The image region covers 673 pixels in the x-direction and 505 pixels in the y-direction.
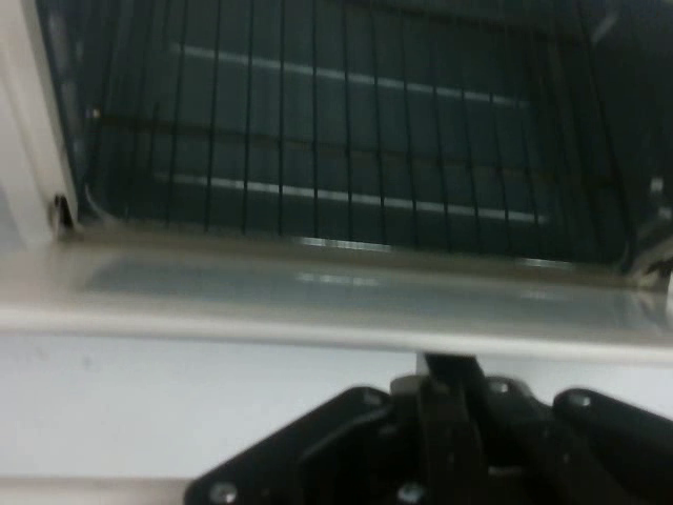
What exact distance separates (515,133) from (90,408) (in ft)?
1.243

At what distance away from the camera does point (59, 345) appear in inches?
15.15

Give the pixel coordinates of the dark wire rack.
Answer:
(347, 159)

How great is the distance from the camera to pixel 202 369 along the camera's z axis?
0.399 metres

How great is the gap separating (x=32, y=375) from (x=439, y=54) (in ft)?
1.292

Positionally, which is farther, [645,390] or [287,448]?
[645,390]

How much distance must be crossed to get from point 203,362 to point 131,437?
0.059 metres

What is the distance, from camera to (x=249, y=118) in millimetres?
471

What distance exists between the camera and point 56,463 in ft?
1.171

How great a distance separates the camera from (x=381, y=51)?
52.7 centimetres

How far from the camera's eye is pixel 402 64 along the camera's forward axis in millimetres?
527

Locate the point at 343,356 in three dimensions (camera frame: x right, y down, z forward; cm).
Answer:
(0.4, 7.0, 42.8)

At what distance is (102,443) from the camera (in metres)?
0.367

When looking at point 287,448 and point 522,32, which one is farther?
point 522,32

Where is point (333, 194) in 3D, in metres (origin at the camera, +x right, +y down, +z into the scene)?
(-0.002, -0.042, 0.461)

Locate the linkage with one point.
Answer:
(452, 367)

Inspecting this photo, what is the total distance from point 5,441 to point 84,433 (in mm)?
41

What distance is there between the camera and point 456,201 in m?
0.485

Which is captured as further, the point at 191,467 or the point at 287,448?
the point at 191,467
